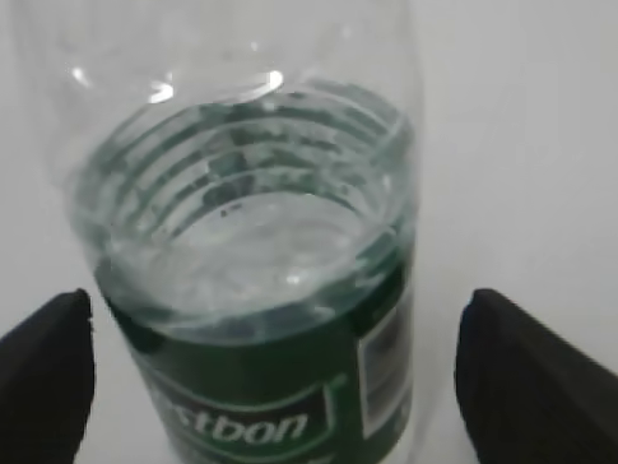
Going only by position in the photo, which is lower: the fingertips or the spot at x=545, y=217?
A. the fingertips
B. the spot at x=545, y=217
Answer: A
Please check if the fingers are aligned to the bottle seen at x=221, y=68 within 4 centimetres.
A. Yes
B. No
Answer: A
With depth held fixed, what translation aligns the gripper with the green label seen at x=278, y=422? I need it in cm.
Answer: Right 0.1 centimetres, down 0.4 centimetres
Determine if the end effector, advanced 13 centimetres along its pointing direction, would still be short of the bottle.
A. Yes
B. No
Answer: A
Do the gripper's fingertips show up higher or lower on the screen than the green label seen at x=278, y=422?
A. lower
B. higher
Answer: B
